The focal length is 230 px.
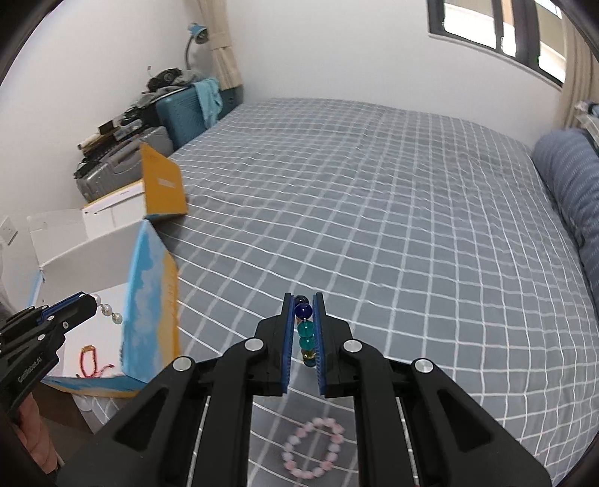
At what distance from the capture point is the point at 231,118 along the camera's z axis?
0.970 metres

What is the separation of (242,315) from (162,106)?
1006 mm

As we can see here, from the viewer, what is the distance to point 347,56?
2.524 feet

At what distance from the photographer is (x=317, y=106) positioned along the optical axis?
0.900 meters

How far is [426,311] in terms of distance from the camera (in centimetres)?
28.4

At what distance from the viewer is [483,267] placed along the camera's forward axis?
12.88 inches

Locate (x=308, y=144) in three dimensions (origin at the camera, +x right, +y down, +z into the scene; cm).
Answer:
(0.6, -32.9, 71.5)

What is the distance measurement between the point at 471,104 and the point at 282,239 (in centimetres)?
100.4

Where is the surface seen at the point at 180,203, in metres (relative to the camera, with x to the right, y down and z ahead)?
(-0.281, -0.089, 0.453)

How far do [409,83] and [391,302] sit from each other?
956 millimetres

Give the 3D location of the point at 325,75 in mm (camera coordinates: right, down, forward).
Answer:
(92, -796, 872)

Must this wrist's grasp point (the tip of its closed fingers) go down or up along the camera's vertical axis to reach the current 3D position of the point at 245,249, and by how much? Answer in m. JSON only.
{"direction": "up", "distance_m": 0.027}

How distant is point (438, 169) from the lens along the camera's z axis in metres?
0.570

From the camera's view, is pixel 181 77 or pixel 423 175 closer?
pixel 423 175

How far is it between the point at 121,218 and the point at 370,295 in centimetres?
60.7

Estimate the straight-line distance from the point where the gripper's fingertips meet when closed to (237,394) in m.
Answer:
0.082

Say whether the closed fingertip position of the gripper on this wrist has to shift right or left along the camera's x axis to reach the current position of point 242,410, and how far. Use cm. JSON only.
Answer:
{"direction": "left", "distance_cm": 1.7}

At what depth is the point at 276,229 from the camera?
42.9 centimetres

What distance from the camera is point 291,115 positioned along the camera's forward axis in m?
0.883

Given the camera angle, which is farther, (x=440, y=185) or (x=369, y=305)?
(x=440, y=185)

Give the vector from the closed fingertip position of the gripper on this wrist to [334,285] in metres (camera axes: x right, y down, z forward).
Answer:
(0.039, 0.024, 0.203)

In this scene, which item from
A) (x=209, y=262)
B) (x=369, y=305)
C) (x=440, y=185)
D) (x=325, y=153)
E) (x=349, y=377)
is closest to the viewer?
(x=349, y=377)

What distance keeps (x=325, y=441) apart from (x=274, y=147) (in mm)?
777

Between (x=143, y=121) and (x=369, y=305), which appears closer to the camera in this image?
(x=369, y=305)

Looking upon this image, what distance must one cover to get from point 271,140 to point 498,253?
0.775 metres

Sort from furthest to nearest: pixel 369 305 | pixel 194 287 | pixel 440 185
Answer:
1. pixel 440 185
2. pixel 194 287
3. pixel 369 305

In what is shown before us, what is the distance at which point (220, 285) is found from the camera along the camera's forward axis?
34.0cm
